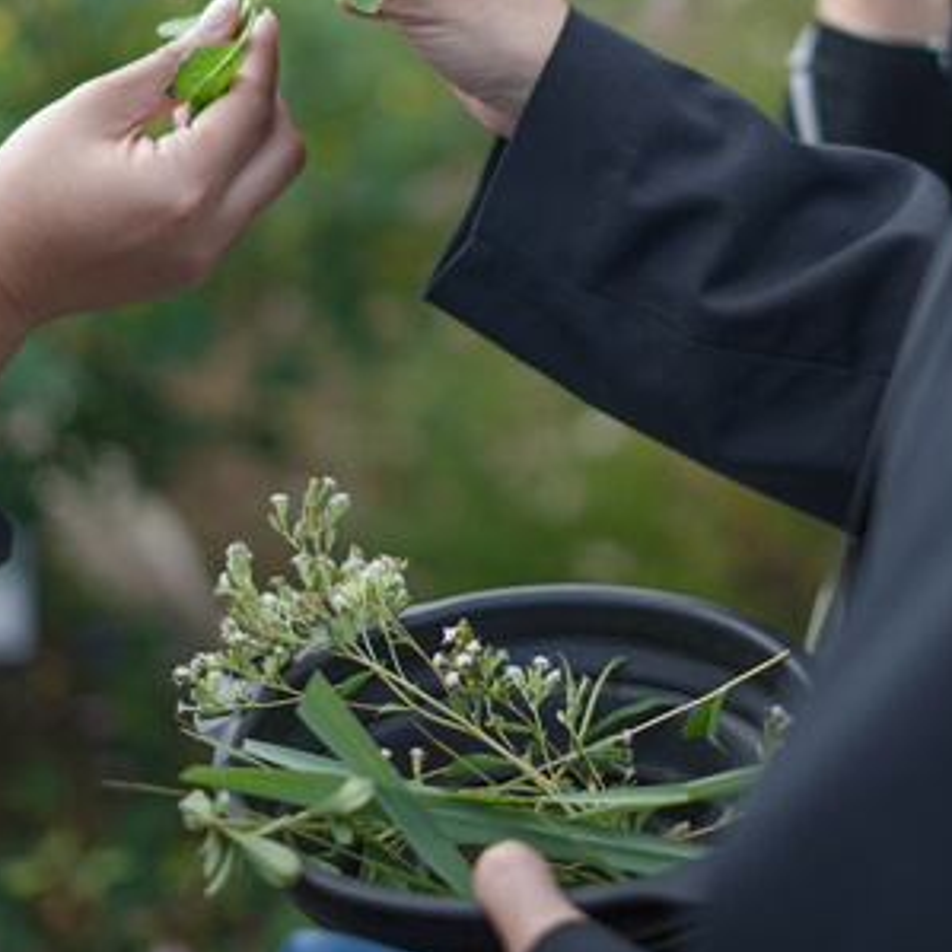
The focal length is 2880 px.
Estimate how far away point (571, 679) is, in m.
1.10
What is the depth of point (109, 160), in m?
1.23
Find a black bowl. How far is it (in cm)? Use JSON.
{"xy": [667, 756], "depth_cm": 111.6}
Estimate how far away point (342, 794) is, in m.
1.03
